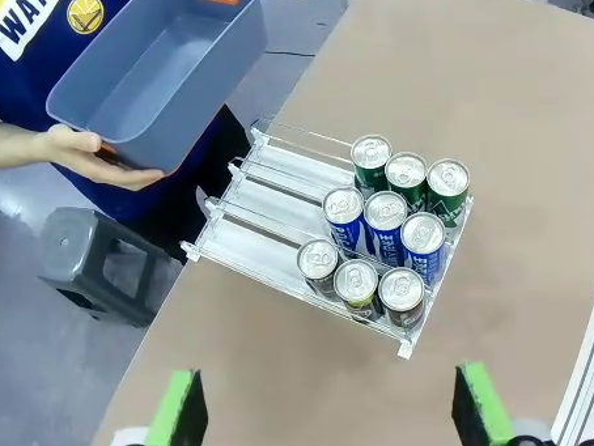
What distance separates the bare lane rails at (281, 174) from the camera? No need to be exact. The depth is 77 cm.
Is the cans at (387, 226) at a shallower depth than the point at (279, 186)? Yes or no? Yes.
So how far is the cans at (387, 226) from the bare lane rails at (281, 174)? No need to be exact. About 28 cm, straight-line.
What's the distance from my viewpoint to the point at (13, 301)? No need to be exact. The camera is 194 cm from the point at (13, 301).
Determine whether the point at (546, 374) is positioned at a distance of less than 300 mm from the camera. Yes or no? No.
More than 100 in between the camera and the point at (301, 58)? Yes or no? No.
